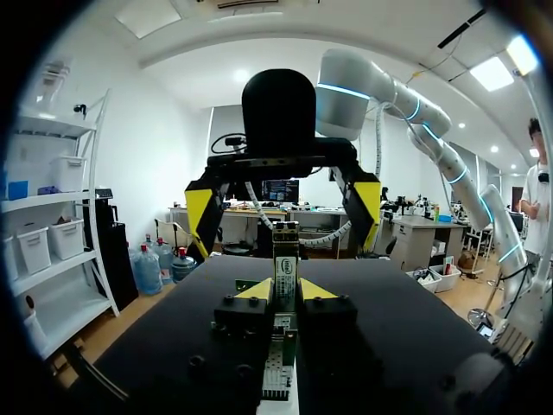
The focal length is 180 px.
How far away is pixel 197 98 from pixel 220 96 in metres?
0.413

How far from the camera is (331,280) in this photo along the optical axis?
48.7 cm

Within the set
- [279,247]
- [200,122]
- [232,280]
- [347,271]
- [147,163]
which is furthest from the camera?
[200,122]

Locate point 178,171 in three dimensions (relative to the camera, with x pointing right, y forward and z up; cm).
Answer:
(-170.3, 249.9, 63.4)

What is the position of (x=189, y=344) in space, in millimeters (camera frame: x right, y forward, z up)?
(-158, 210, -221)

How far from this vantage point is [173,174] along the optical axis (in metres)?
2.380

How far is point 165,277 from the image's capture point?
1.502 m

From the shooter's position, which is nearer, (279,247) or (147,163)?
(279,247)

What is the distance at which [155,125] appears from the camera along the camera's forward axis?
175.7cm

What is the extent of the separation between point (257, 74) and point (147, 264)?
1.802 metres

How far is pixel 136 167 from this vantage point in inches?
62.10

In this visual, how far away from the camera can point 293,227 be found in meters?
0.099

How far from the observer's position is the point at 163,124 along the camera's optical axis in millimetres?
1928

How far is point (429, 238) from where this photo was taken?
1.527m

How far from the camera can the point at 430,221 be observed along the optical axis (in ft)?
5.761

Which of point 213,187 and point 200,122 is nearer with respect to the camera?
point 213,187

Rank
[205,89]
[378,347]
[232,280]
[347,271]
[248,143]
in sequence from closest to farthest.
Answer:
[248,143] → [378,347] → [232,280] → [347,271] → [205,89]

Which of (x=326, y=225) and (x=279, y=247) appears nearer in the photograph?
(x=279, y=247)

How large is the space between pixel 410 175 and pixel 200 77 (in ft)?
12.066

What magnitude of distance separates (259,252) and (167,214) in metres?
1.501

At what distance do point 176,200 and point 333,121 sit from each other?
2.893m

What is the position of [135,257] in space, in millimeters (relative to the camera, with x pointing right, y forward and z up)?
(-1407, 1236, -431)

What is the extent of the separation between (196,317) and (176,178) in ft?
9.104
